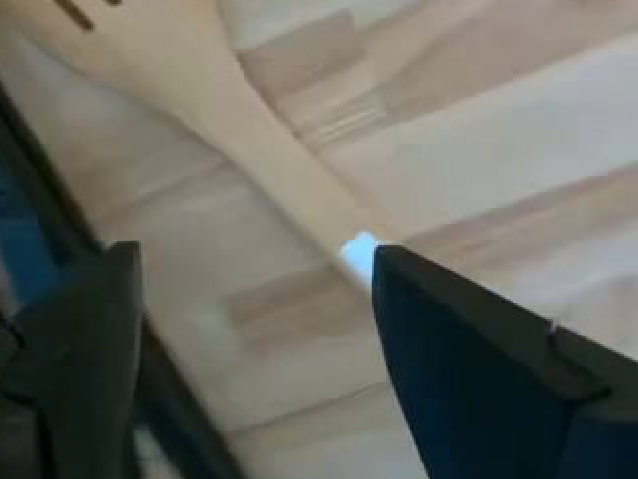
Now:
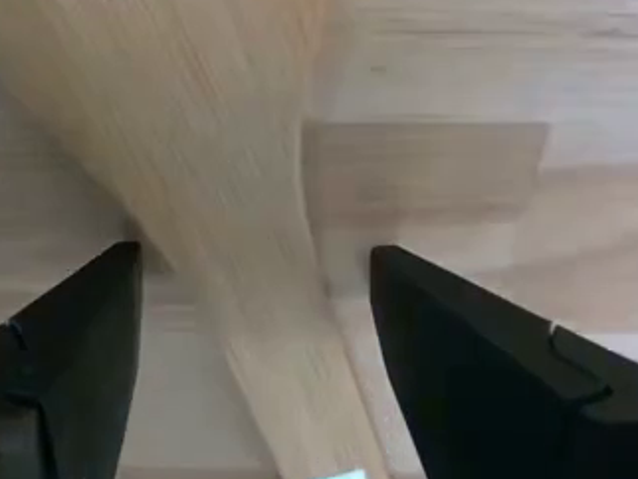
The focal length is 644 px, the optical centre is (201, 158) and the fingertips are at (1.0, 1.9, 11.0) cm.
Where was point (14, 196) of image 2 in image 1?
[137, 137]
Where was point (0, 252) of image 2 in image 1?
[141, 168]
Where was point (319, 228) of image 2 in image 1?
[274, 100]
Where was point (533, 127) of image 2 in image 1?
[342, 12]
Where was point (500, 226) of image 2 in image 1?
[359, 66]
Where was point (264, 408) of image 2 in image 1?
[296, 205]
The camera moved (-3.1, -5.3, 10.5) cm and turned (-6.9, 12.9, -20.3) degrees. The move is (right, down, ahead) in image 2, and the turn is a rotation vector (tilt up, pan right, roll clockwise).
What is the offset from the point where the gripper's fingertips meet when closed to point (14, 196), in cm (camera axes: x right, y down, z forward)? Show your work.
Same point in image 1: (137, 137)
Lens distortion: small
Corrected for the turn = (137, 137) rotated by (6.9, -12.9, 20.3) degrees = (12, 8)
Shift in y = 8 - 196 = -188 px
Pixels from centre = 8 - 158 = -150 px
Depth = (focal length × move down - pixels from centre × move ahead) / shift = (644 × (-5.3) - (-150) × 10.5) / (-188) = (-3413.2 - (-1575)) / (-188) = -1838.2 / (-188) = 9.8 cm
Right of the camera = (x - centre x) × depth / focal length = (14 - 201) × 9.8 / 644 = -2.8 cm
Down from the camera = (y - centre y) × depth / focal length = (196 - 158) × 9.8 / 644 = 0.6 cm
From the fingertips = (right, down, depth) - fingertips = (-2.8, 0.6, 9.8) - (1.0, 1.9, 11.0) = (-3.8, -1.3, -1.2) cm
If I closed now, would that point be between the fingertips? maybe
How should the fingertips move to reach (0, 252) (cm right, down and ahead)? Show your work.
Same point in image 1: (141, 168)
Lens distortion: small
Corrected for the turn = (141, 168) rotated by (6.9, -12.9, 20.3) degrees = (5, 41)
Shift in y = 41 - 252 = -211 px
Pixels from centre = 41 - 158 = -117 px
Depth = (focal length × move down - pixels from centre × move ahead) / shift = (644 × (-5.3) - (-117) × 10.5) / (-211) = (-3413.2 - (-1228.5)) / (-211) = -2184.7 / (-211) = 10.4 cm
Right of the camera = (x - centre x) × depth / focal length = (0 - 201) × 10.4 / 644 = -3.2 cm
Down from the camera = (y - centre y) × depth / focal length = (252 - 158) × 10.4 / 644 = 1.5 cm
From the fingertips = (right, down, depth) - fingertips = (-3.2, 1.5, 10.4) - (1.0, 1.9, 11.0) = (-4.2, -0.4, -0.6) cm
If I closed now, would that point be between the fingertips? maybe
